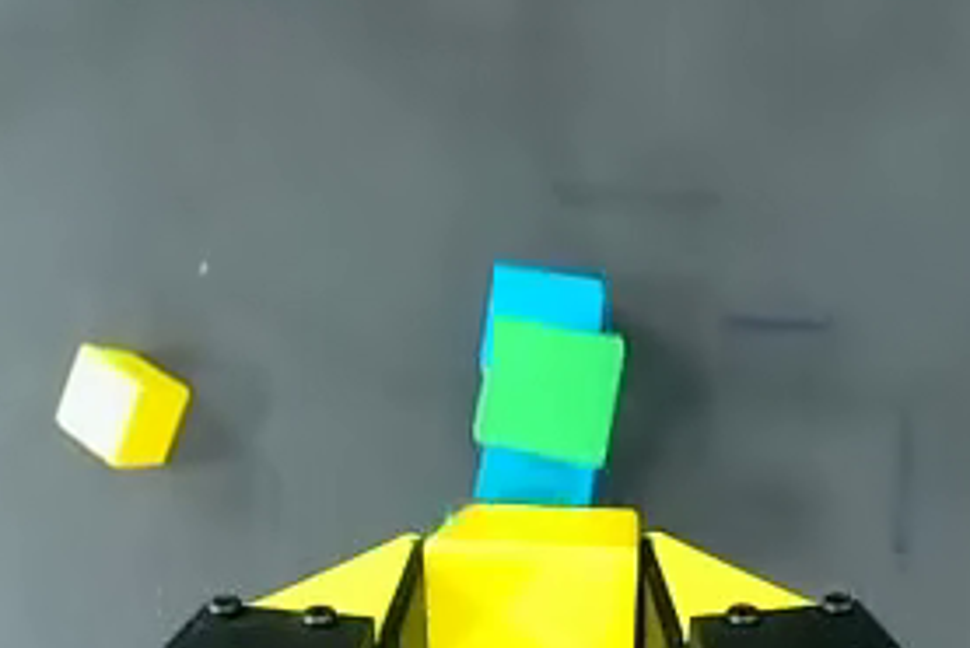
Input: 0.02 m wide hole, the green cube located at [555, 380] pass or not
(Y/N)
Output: N.
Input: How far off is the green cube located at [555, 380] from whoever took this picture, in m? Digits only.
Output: 0.17
